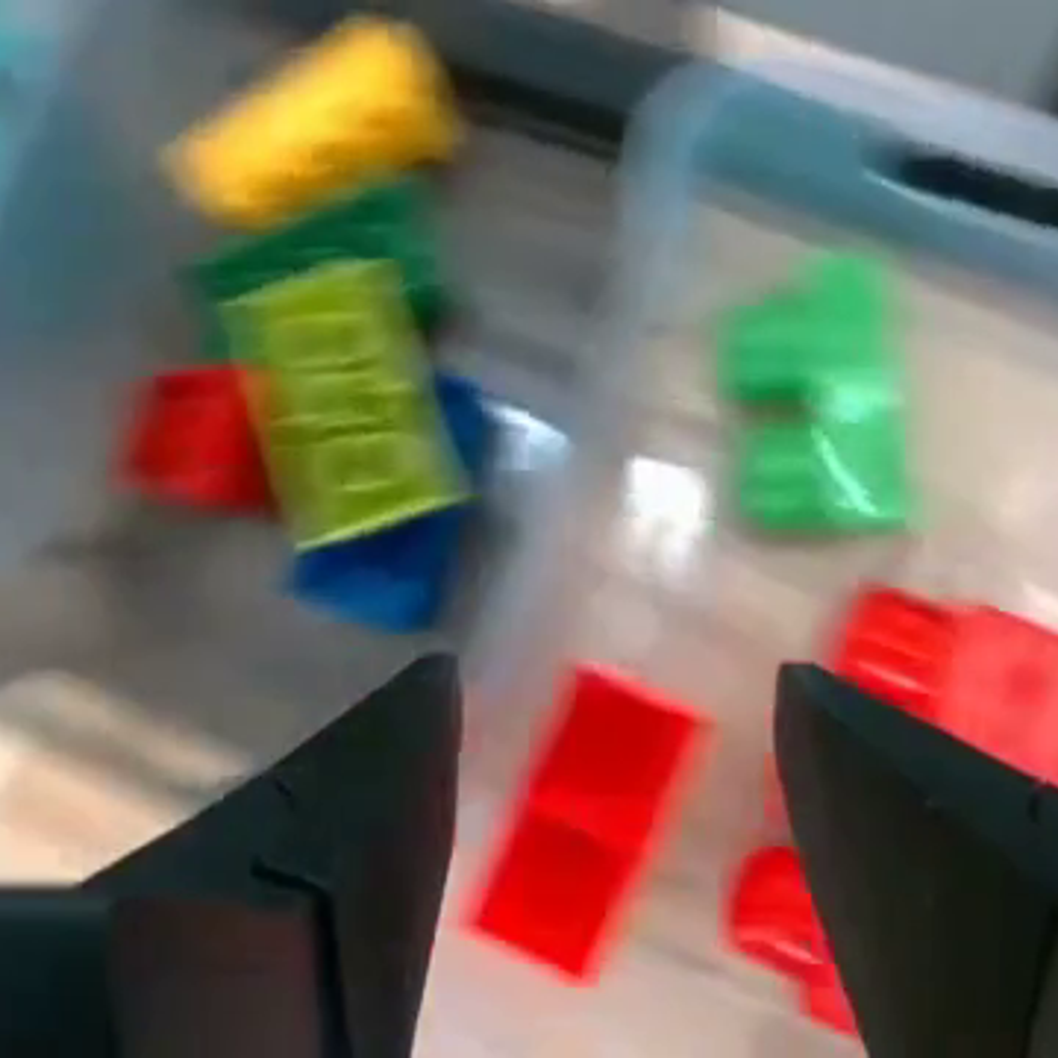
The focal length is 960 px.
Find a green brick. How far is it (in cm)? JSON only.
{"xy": [374, 221], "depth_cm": 24.2}
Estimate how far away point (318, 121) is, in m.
0.241
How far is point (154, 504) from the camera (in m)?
0.276
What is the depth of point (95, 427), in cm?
26.3
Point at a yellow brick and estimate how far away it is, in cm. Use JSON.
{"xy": [348, 119], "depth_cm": 24.1}
